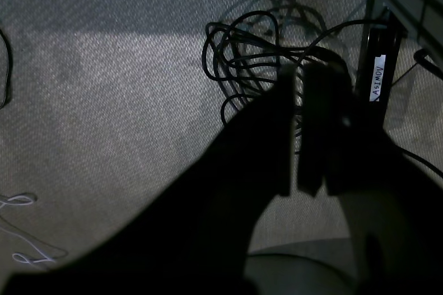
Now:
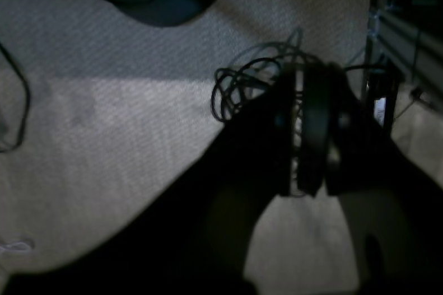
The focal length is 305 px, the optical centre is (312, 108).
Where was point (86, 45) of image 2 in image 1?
out of view
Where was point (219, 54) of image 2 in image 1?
[209, 6]
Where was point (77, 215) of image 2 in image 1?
[76, 170]
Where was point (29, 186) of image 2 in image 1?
[24, 143]
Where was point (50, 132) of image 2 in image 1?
[38, 89]
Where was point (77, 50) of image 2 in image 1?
[54, 0]
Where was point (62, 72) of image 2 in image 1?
[41, 25]
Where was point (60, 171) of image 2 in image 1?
[53, 128]
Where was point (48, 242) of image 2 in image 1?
[50, 195]
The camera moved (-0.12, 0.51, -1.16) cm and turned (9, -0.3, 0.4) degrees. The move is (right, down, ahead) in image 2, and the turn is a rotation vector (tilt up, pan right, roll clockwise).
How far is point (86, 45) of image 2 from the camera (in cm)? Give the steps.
Match in image 1: out of view, so can't triangulate
Estimated depth ≈ 27.5 cm
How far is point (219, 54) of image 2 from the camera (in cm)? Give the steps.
Match in image 1: (209, 6)
Lens distortion: small
Without the rotation = (209, 6) rotated by (-9, 0.3, -0.4) degrees = (214, 58)
Shift in x = 214 - 219 = -5 px, too small to triangulate
Estimated depth ≈ 28.6 cm
